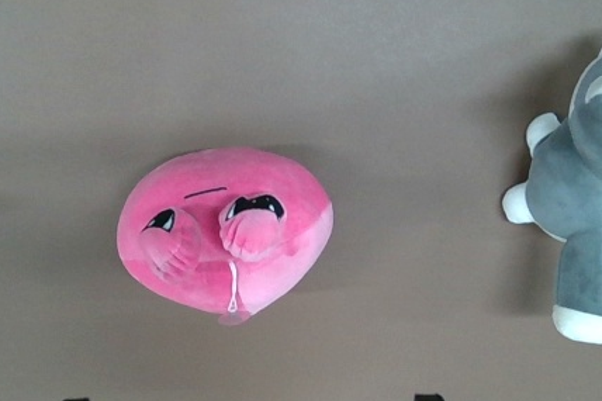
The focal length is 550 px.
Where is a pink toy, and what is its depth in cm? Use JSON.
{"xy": [222, 227], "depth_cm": 38.2}
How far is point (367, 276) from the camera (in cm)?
57.7
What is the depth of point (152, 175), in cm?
47.3
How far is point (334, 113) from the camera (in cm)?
53.5
